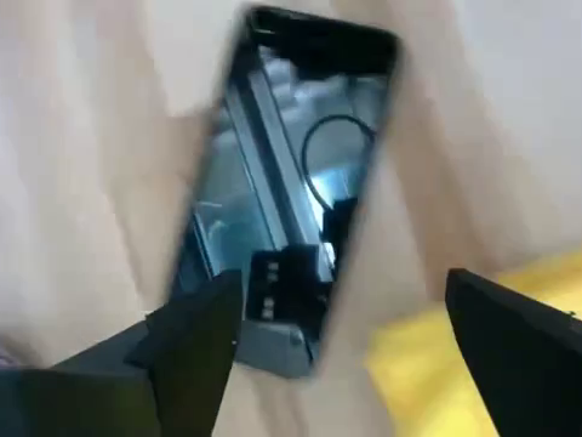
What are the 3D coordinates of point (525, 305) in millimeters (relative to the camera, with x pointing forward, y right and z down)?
(78, 48, 18)

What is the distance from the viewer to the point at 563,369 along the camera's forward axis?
0.200 ft

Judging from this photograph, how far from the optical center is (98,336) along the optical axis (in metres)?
0.180

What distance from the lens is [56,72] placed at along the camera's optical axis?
189 mm

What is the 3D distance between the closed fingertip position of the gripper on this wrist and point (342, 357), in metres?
0.076

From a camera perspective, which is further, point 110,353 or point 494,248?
point 494,248

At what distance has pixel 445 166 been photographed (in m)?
0.167

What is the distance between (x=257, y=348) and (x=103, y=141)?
0.381ft

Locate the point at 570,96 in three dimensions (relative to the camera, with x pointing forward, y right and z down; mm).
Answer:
(156, 116, -51)

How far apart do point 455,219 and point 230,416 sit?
133 mm

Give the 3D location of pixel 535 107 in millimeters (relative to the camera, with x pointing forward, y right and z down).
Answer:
(159, 103, -47)

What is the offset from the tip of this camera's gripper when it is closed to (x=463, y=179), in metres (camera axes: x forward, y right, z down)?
(0.056, 0.058, -0.037)

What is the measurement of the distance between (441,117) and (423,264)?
0.211 feet

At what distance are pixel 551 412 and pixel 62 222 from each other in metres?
0.195

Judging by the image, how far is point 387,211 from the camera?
0.171m

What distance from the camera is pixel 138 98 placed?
7.09 inches

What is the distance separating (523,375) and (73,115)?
20.0cm

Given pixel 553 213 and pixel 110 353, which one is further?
pixel 553 213

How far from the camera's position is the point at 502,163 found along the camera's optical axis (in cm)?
16.2

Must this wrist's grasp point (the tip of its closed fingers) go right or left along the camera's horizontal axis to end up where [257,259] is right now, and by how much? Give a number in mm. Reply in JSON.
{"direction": "left", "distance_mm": 30}

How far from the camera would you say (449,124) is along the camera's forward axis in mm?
167

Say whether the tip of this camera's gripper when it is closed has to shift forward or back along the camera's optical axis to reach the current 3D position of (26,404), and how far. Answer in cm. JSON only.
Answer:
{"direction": "back", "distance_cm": 7.1}

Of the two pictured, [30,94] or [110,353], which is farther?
[30,94]

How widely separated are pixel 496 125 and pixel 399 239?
0.064m

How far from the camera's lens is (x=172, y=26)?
0.584 ft
